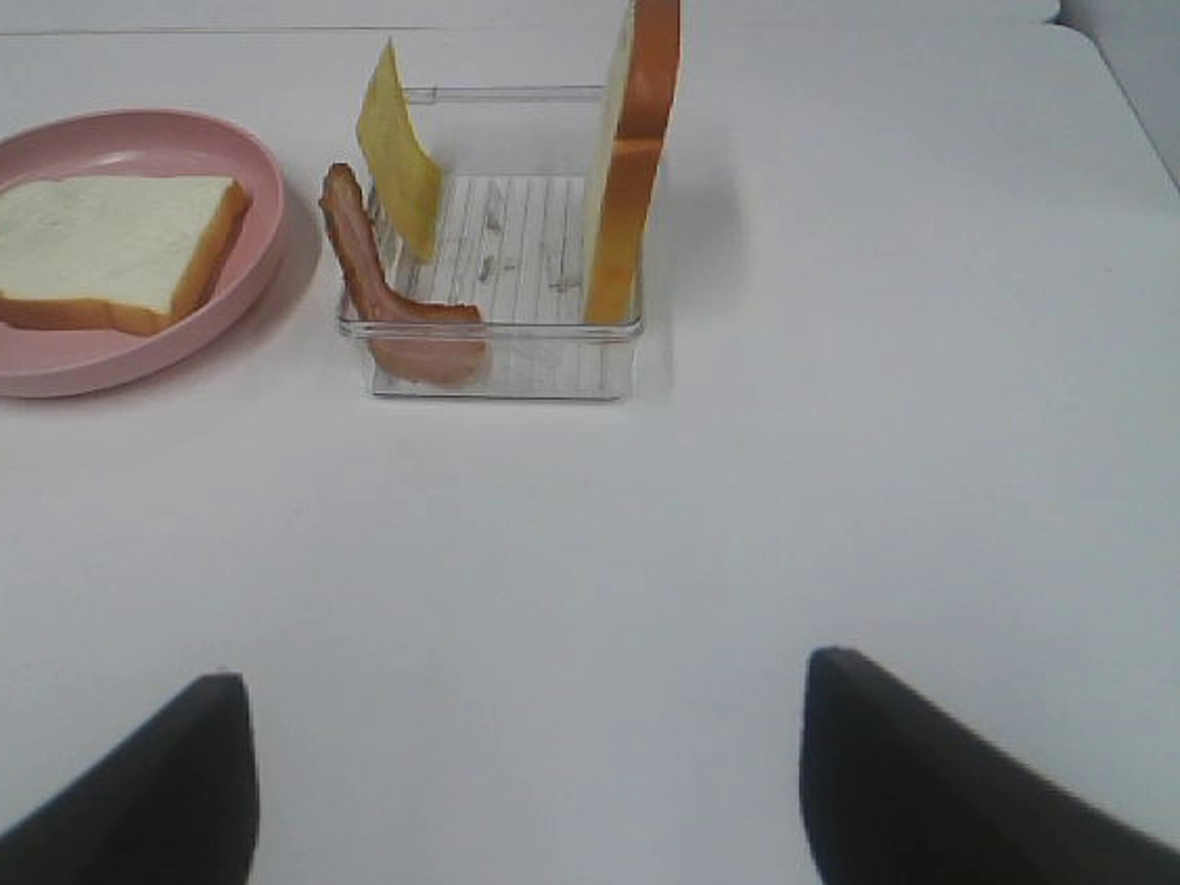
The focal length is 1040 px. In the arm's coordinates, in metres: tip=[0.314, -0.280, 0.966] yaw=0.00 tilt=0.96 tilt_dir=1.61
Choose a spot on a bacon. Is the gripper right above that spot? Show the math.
Bacon: at (419, 358)
Where the gripper would land: below the picture
Error right in the picture ≈ -0.050 m
Error up in the picture ≈ 0.265 m
Picture right, in the arm's axes = (cos(yaw), sin(yaw)) = (cos(0.00), sin(0.00)) = (1.000, 0.000)
Picture up, in the arm's axes = (-sin(yaw), cos(yaw)) = (0.000, 1.000)
Move = error right × picture right + error up × picture up = -0.050 × (1.000, 0.000) + 0.265 × (0.000, 1.000) = (-0.050, 0.265) m
New position = tip + move = (0.314, -0.280) + (-0.050, 0.265) = (0.264, -0.015) m
Length of the move = √((-0.050)² + 0.265²) = 0.270 m
Lined up (within 0.02 m)? 0.270 ≥ 0.02, so no
